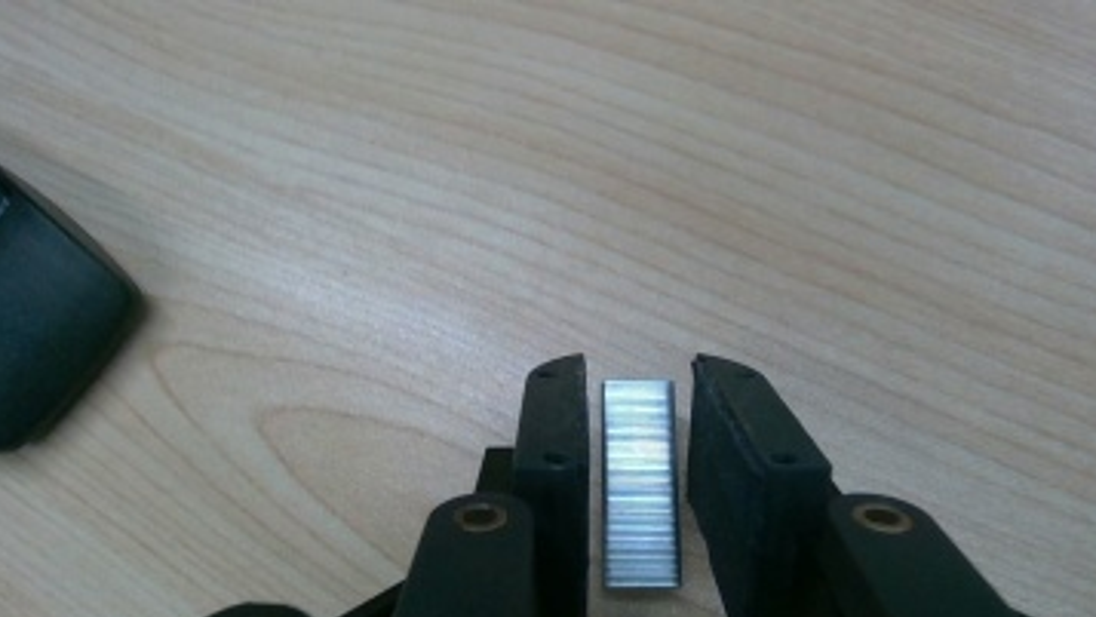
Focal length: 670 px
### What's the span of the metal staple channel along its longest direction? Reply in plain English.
About 3.3cm.

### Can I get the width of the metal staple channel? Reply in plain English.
1.0cm, roughly.

